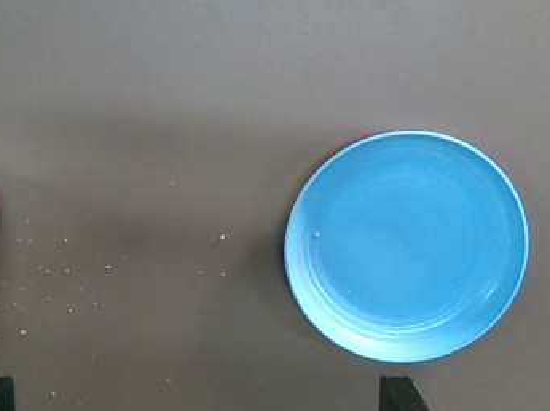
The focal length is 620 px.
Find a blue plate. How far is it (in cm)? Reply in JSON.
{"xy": [408, 238], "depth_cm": 52.2}
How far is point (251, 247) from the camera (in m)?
0.532
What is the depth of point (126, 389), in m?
0.556
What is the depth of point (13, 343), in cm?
55.0
